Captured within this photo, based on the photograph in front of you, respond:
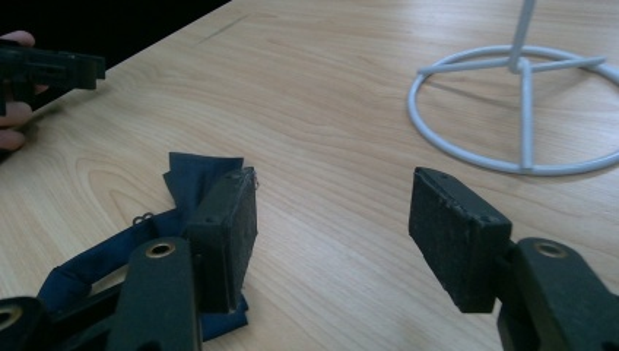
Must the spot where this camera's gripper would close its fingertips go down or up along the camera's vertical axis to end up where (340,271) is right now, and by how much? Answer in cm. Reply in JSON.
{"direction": "down", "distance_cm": 4.0}

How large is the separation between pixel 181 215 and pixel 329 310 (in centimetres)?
9.6

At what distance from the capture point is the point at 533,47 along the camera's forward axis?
241 millimetres

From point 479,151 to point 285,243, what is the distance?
127mm

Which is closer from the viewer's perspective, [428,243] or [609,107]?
[428,243]

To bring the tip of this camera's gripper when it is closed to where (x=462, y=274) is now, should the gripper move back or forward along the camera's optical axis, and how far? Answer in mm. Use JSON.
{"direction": "back", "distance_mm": 37}

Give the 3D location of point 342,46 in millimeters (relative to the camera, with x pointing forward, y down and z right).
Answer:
(313, -127, 33)

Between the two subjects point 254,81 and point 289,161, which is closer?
point 289,161

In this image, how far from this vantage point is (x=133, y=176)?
0.236m

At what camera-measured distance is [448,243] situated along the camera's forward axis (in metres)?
0.081

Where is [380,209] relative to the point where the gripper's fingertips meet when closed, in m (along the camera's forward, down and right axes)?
(0.063, 0.013, 0.031)

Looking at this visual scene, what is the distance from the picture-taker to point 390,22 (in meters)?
0.328

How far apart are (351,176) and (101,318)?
152mm

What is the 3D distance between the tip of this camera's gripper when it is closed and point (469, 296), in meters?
0.052

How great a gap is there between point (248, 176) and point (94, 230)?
0.166 meters

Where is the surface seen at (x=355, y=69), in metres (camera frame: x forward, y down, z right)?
(0.279, -0.093, 0.041)

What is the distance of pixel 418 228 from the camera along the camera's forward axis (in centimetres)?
10.0

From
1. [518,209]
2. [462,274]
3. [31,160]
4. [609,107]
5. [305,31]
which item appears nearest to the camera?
[462,274]

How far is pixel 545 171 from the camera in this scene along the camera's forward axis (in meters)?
0.168

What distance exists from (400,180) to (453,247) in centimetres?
11.0

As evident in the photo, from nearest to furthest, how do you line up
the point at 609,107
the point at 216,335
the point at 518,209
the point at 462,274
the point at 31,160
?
1. the point at 462,274
2. the point at 216,335
3. the point at 518,209
4. the point at 609,107
5. the point at 31,160

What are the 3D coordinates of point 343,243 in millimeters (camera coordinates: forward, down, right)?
(165, 36, 18)

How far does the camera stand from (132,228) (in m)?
0.172

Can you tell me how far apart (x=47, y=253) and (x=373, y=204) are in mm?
205

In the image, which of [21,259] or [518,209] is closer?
[518,209]

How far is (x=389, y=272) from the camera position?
15.1 centimetres

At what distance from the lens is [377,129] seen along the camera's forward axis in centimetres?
22.0
